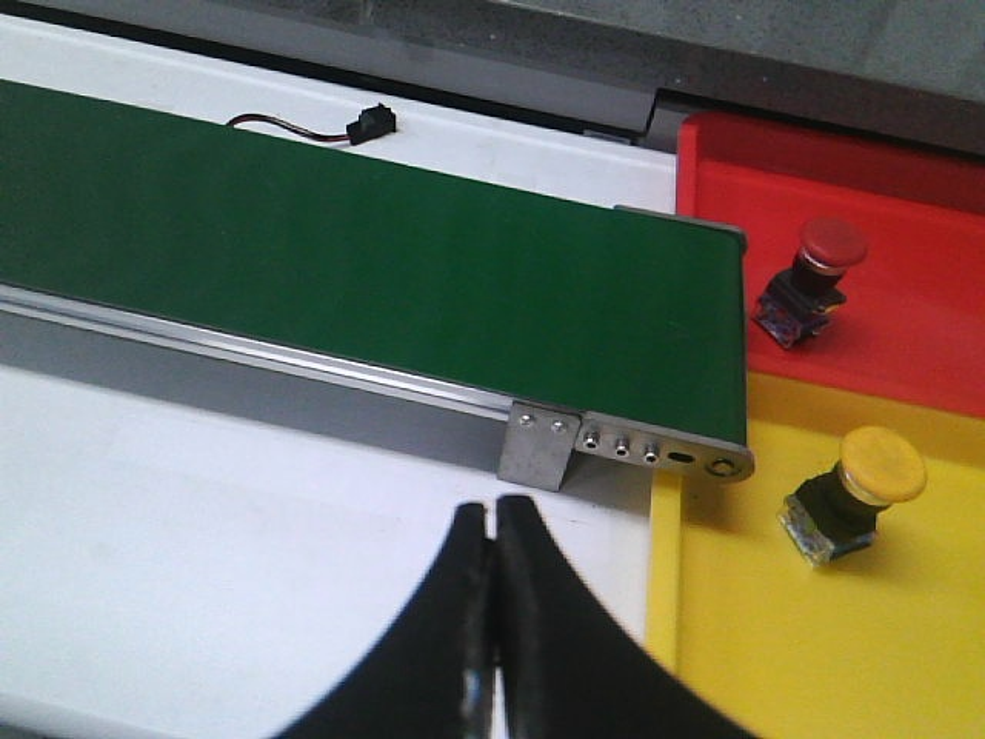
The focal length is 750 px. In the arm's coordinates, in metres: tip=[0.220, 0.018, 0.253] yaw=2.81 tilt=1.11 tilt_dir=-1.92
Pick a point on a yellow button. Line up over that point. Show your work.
Yellow button: pixel (884, 465)
Where the gripper would land: below the picture
Gap right in the picture ≈ 0.177 m
Gap up in the picture ≈ 0.133 m
Picture right, in the arm's axes = (cos(yaw), sin(yaw)) = (cos(2.81), sin(2.81)) = (-0.946, 0.326)
Picture up, in the arm's axes = (-sin(yaw), cos(yaw)) = (-0.326, -0.946)
Move = gap right × picture right + gap up × picture up = 0.177 × (-0.946, 0.326) + 0.133 × (-0.326, -0.946) = (-0.211, -0.068) m
New position = tip + move = (0.220, 0.018) + (-0.211, -0.068) = (0.009, -0.050) m
Length of the move = √((-0.211)² + (-0.068)²) = 0.222 m
Lined up to begin with (within 0.02 m)? 0.222 ≥ 0.02, so no
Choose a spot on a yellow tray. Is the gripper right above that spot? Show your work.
Yellow tray: pixel (864, 645)
Where the gripper would land: below the picture
Gap right in the picture ≈ 0.177 m
Gap up in the picture ≈ 0.082 m
Picture right, in the arm's axes = (cos(yaw), sin(yaw)) = (cos(2.81), sin(2.81)) = (-0.946, 0.326)
Picture up, in the arm's axes = (-sin(yaw), cos(yaw)) = (-0.326, -0.946)
Move = gap right × picture right + gap up × picture up = 0.177 × (-0.946, 0.326) + 0.082 × (-0.326, -0.946) = (-0.194, -0.020) m
New position = tip + move = (0.220, 0.018) + (-0.194, -0.020) = (0.026, -0.002) m
Length of the move = √((-0.194)² + (-0.020)²) = 0.195 m
Lined up (within 0.02 m)? 0.195 ≥ 0.02, so no
